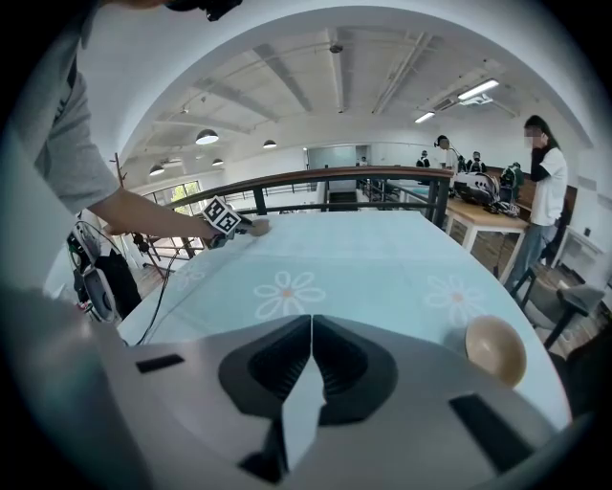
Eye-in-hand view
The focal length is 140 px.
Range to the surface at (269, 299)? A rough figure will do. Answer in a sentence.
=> It's 0.30 m away.
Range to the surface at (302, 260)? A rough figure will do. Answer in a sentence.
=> It's 0.41 m away.
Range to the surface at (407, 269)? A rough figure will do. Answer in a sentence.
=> It's 0.32 m away.
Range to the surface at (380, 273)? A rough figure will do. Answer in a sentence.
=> It's 0.33 m away.
